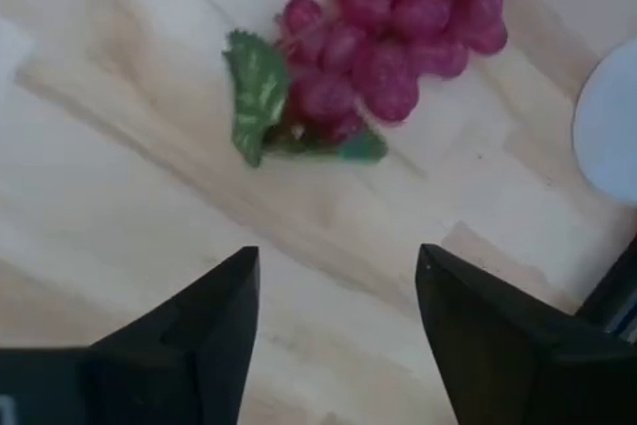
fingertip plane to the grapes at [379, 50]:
3 in
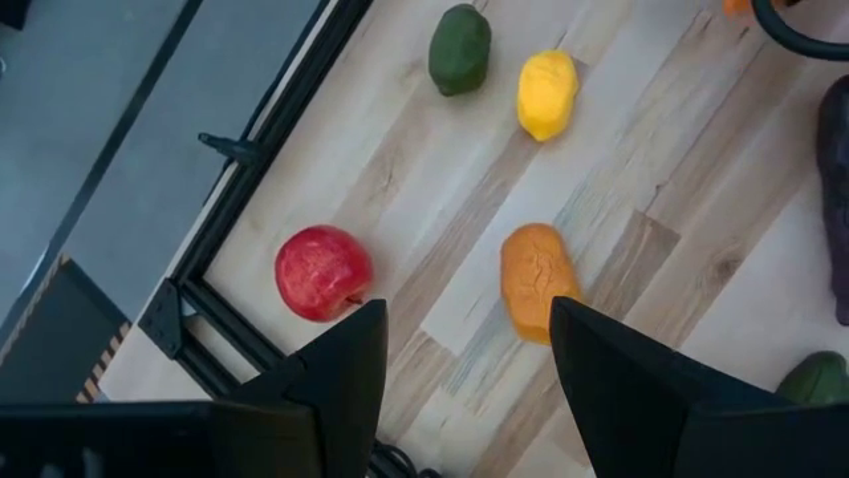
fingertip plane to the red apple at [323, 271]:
9 in
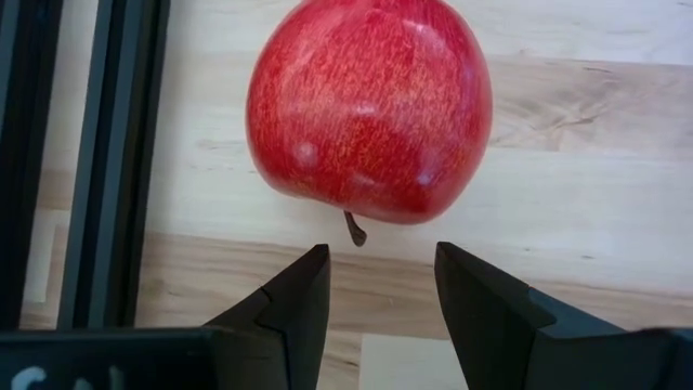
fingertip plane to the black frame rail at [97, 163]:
2 in
